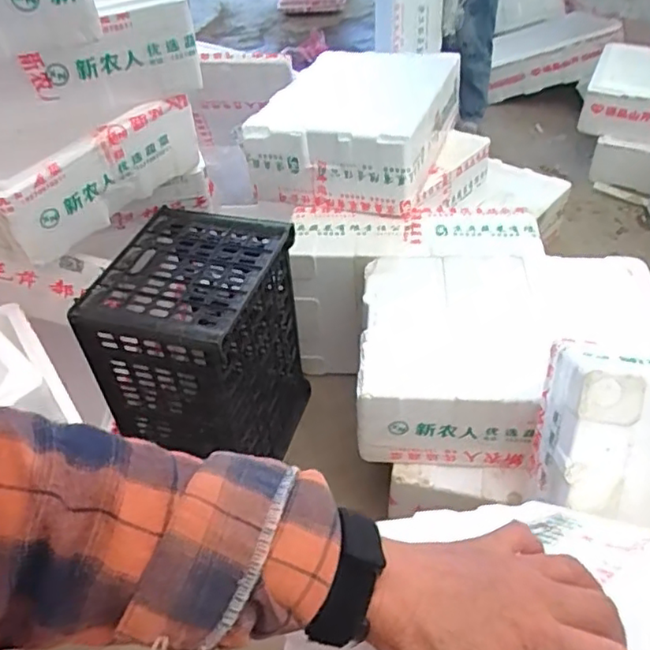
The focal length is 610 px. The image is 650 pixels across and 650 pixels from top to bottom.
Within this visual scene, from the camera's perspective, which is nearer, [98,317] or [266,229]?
[98,317]

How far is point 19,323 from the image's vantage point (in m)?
1.160

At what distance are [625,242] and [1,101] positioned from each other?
1.860 meters

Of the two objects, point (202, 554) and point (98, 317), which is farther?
point (98, 317)

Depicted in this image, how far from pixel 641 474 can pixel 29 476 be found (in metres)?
0.818

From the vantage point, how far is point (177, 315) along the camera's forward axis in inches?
42.53

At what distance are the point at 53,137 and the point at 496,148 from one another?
5.917ft

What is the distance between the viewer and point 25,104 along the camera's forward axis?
99.5 centimetres

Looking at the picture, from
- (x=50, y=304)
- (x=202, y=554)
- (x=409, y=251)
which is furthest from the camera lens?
(x=409, y=251)

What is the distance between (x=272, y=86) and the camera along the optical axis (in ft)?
6.013

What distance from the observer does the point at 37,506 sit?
0.246 m

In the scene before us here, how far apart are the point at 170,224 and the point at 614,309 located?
0.928 metres

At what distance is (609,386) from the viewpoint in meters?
0.812

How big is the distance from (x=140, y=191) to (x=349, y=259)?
47.2 centimetres

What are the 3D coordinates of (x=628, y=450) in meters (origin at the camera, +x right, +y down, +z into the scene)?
(0.413, 0.170, 0.830)

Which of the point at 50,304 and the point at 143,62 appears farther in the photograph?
the point at 50,304

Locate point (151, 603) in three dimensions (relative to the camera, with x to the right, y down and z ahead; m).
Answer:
(-0.075, 0.121, 0.264)

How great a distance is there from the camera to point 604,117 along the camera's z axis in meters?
2.175

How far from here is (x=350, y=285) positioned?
142.8 centimetres

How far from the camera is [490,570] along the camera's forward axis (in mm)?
318

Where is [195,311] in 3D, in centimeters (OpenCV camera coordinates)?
(-23.0, -2.3, 108.1)

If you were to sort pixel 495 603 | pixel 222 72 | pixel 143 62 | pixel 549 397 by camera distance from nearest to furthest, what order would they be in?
pixel 495 603 < pixel 549 397 < pixel 143 62 < pixel 222 72

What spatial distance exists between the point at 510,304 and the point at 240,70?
107.2cm
